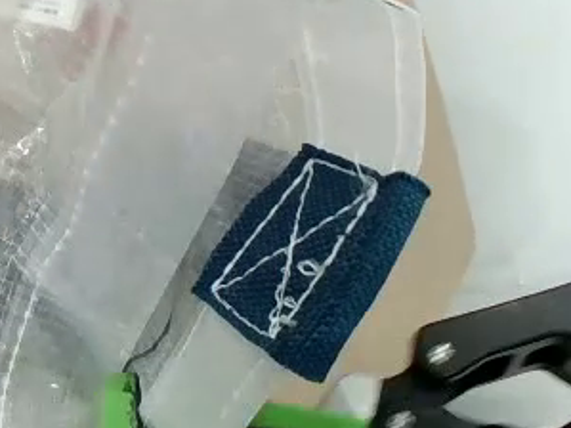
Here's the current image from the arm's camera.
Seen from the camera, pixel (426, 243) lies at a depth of 0.719 metres.
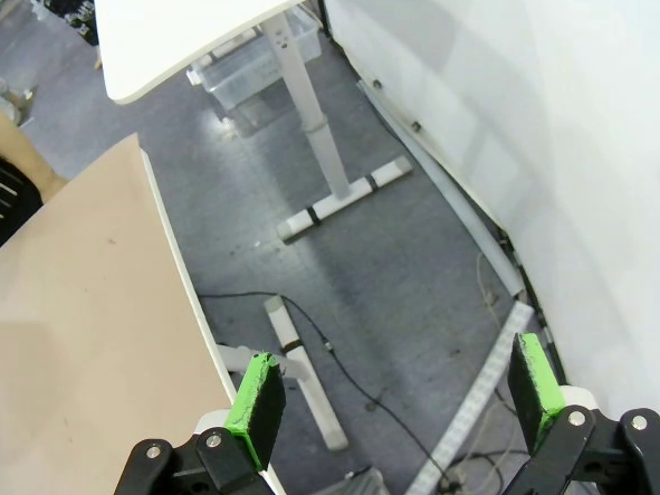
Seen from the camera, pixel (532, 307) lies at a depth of 1.103 metres.
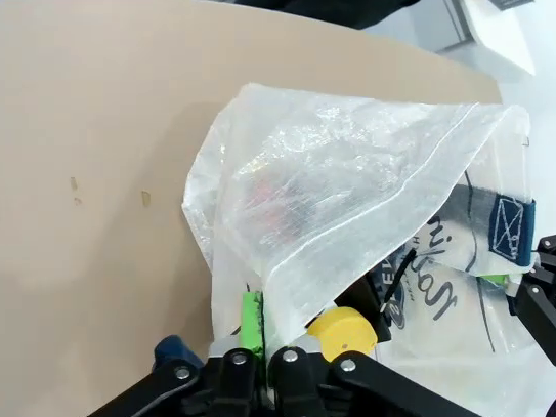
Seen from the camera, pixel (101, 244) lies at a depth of 0.258 metres.
